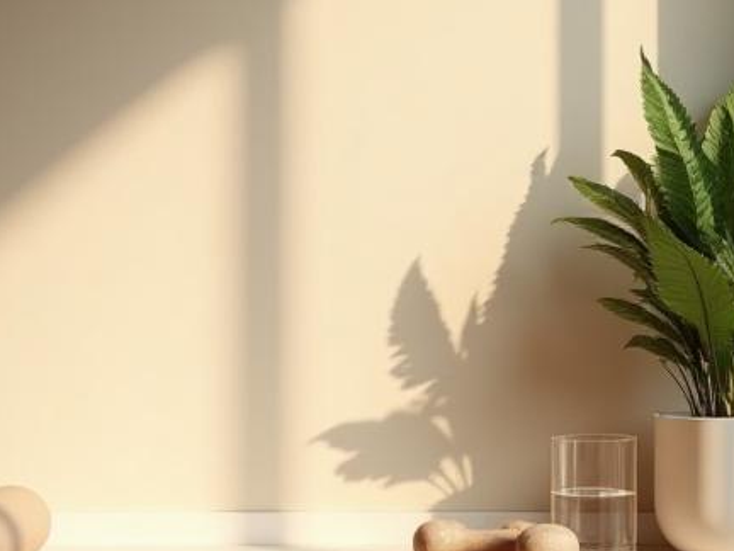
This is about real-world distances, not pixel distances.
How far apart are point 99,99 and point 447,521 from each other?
121cm

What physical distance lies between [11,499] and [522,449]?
1.11 meters

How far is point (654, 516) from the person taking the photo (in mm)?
3221

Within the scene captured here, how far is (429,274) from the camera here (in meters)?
3.29

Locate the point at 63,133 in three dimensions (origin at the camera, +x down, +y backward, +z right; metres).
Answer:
(-0.32, -3.33, -0.68)

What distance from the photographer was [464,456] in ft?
10.7

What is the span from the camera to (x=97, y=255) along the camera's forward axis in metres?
3.32

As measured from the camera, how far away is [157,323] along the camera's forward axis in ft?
10.8

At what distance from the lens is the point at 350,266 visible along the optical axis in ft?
10.8

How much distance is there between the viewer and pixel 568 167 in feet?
10.8

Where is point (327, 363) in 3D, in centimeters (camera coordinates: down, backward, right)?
(19, -328, -9)

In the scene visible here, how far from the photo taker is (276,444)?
3.27 meters

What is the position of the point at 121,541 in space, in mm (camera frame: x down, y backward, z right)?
(580, -3268, -536)

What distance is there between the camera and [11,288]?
3.32 meters

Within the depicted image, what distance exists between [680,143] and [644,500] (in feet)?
2.73

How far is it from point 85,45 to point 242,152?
427 millimetres

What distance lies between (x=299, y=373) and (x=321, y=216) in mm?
349

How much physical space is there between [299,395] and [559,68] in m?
0.92
